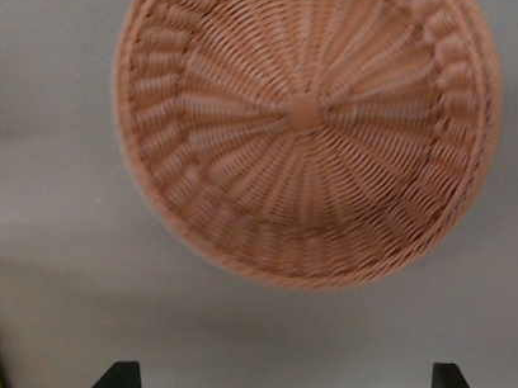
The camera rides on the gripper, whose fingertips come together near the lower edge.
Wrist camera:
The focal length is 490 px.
Fingertips to the basket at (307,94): how far?

About 0.285 metres

